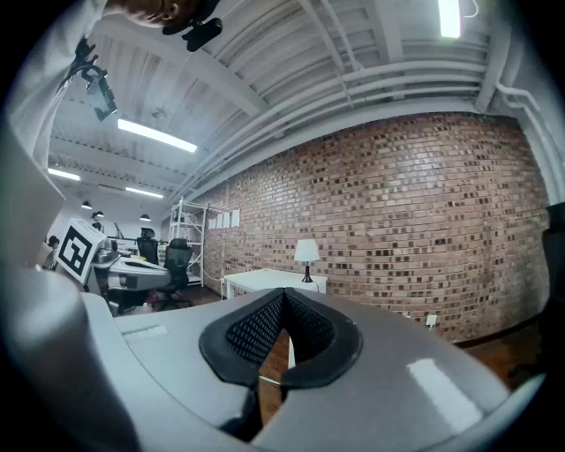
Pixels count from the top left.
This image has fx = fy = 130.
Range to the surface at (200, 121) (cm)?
approx. 171.8 cm
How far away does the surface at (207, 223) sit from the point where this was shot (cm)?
approx. 283.3 cm
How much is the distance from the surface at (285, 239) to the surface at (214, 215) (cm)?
approx. 189.1 cm
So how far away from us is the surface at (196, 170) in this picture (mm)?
approx. 2515 mm
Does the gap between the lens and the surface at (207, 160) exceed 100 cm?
yep
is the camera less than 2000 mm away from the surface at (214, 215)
nope
